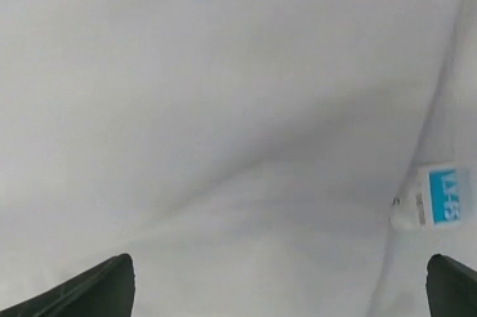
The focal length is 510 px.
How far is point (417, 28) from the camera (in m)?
0.170
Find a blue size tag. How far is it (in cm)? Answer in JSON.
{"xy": [437, 197], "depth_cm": 19.2}
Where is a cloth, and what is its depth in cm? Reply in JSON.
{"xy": [183, 147], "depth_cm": 19.7}
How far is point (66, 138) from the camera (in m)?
0.202
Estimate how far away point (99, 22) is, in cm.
18.3
